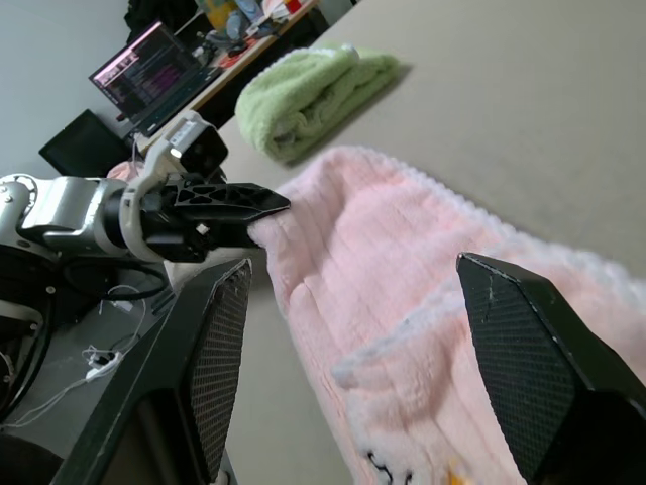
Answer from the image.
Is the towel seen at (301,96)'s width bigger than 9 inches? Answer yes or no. No.
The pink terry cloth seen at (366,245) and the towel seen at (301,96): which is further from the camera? The towel.
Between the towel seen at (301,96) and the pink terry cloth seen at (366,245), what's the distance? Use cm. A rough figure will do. 21 centimeters.
